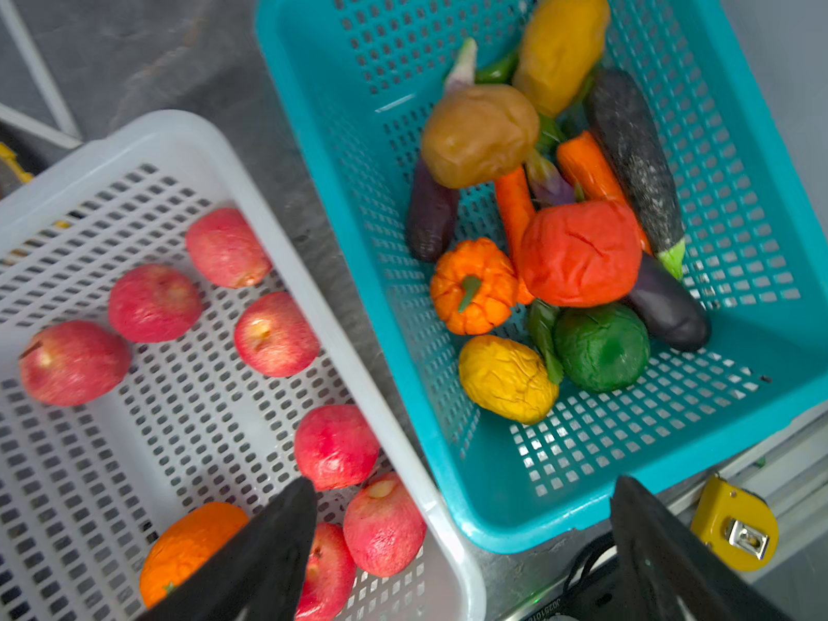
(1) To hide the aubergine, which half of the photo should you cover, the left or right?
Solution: Right.
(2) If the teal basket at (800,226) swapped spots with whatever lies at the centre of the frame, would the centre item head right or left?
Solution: Right.
